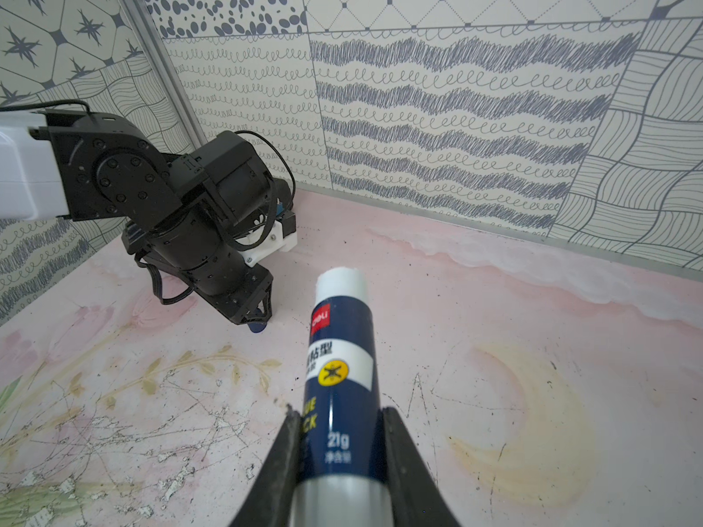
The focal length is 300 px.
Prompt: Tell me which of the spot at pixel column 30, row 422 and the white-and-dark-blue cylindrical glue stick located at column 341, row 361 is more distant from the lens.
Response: The spot at pixel column 30, row 422.

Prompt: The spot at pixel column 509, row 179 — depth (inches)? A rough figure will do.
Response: 18in.

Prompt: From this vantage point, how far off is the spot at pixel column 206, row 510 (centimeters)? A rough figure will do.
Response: 29cm.

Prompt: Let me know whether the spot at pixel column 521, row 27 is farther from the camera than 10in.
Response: Yes.

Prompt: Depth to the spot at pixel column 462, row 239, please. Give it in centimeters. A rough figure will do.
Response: 50cm.

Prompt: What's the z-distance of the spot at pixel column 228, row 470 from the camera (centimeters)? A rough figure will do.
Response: 32cm.

